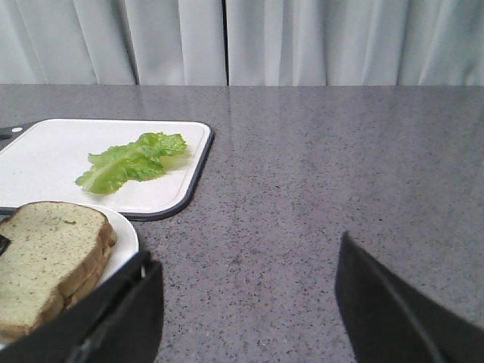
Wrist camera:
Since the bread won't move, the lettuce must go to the left in the image to meet it.
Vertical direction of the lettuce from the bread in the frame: up
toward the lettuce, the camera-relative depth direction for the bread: farther
